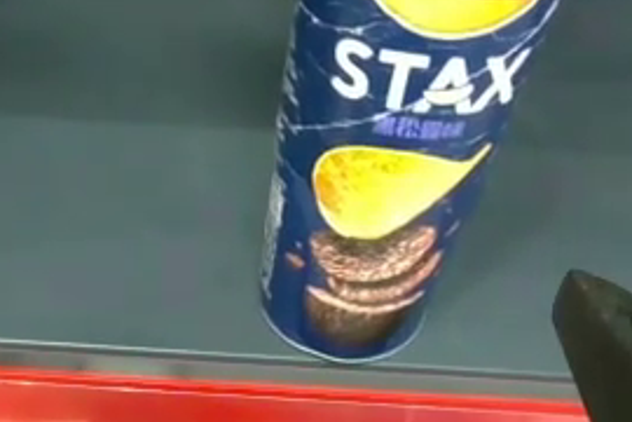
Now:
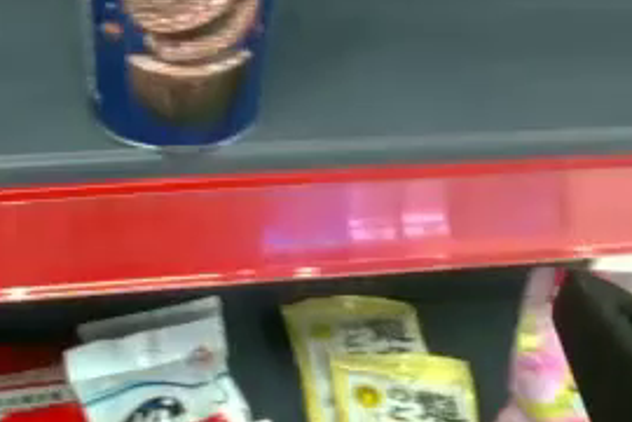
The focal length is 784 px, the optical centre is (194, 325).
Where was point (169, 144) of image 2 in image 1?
[326, 352]
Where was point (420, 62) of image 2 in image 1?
[589, 262]
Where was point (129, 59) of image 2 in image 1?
[308, 288]
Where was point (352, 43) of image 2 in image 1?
[522, 229]
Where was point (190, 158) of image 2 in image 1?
[340, 369]
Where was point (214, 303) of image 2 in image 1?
hidden
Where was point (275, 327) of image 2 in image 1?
hidden
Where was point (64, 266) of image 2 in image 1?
out of view
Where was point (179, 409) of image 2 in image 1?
out of view
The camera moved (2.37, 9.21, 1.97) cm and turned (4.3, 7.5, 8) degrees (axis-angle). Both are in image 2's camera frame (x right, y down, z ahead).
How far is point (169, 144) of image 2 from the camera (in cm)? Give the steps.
Match in image 1: (326, 352)
Lens distortion: small
Corrected for the turn = (326, 352) rotated by (-4.3, -7.5, -8) degrees = (229, 399)
Disparity in y = 399 − 144 = 255 px
Pixels from centre = 399 − 325 = 74 px
Depth = (focal length × move down − pixels from centre × move ahead) / disparity = (784 × 9.21 − 74 × 1.97) / 255 = (7220.64 − 145.78) / 255 = 7074.86 / 255 = 27.7 cm
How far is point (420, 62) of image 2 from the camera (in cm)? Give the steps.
Match in image 1: (589, 262)
Lens distortion: small
Corrected for the turn = (589, 262) rotated by (-4.3, -7.5, -8) degrees = (459, 278)
Disparity in y = 278 − 62 = 216 px
Pixels from centre = 278 − 325 = -47 px
Depth = (focal length × move down − pixels from centre × move ahead) / disparity = (784 × 9.21 − (-47) × 1.97) / 216 = (7220.64 − (-92.59)) / 216 = 7313.23 / 216 = 33.9 cm
